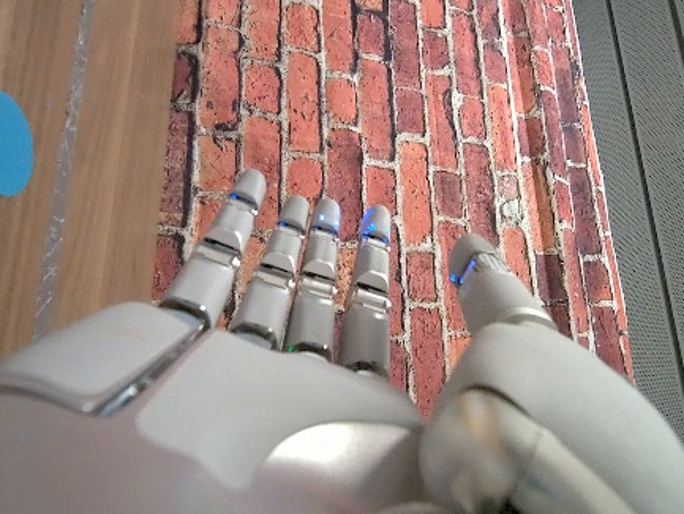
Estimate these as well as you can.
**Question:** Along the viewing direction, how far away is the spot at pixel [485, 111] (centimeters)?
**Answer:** Looks like 72.5 cm.

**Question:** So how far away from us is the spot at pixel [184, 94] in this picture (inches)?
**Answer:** It's about 23.0 in away.

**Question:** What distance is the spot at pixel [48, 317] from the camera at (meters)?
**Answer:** I'd say 0.247 m.

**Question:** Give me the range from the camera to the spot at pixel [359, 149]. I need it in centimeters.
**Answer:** Roughly 63.4 cm.

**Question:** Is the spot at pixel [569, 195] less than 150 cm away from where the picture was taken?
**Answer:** Yes

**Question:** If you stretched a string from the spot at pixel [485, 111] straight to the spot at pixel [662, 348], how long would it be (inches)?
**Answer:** Roughly 43.5 in.

